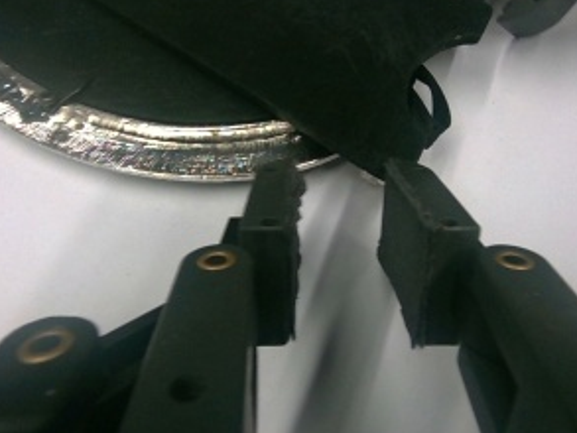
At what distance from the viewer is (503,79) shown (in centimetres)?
13.6

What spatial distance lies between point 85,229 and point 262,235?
2.80 inches

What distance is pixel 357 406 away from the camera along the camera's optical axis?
0.098m

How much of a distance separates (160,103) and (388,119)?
0.065 m

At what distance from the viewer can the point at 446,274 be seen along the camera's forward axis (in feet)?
0.229

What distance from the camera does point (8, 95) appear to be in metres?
0.131

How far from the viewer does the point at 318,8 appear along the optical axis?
0.408ft

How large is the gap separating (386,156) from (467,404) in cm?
6.1

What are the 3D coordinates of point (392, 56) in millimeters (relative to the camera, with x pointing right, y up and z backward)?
(29, 44, -116)

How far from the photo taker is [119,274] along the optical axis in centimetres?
11.5

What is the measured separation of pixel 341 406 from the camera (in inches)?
3.86

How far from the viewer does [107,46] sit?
0.436 ft

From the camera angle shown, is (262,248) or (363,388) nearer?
(262,248)

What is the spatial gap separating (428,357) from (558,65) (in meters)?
0.108

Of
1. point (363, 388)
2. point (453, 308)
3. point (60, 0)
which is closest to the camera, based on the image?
point (453, 308)

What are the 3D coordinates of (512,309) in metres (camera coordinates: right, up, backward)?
(0.030, -0.012, -0.055)

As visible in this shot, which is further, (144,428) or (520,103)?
(520,103)

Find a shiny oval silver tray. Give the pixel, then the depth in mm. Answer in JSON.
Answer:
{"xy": [142, 142], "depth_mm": 122}
